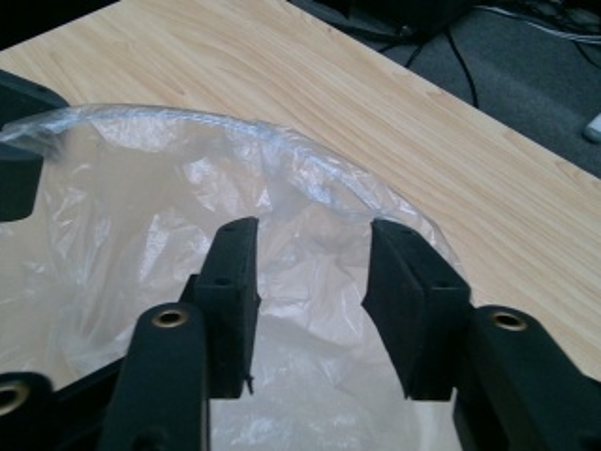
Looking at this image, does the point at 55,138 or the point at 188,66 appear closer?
the point at 55,138

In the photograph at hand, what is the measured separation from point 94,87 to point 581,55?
1.761m

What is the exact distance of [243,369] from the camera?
7.6 centimetres

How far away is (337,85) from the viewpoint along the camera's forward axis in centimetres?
37.8

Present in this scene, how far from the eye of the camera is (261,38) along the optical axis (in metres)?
0.414

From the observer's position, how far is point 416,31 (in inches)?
57.41

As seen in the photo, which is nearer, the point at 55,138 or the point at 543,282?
the point at 55,138

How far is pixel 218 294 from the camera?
0.234ft

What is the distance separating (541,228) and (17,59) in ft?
1.588

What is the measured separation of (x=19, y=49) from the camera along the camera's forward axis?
0.387 m

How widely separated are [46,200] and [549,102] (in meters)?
1.597

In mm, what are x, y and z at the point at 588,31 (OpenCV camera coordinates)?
(1100, -744, 1609)

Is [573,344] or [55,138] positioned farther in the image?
[573,344]

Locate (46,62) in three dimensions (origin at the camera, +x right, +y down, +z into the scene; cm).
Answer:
(-24.6, -15.7, 37.9)

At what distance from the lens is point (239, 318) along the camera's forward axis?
0.238 ft

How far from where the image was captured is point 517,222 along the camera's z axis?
0.304 meters

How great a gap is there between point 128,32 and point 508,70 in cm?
143.7
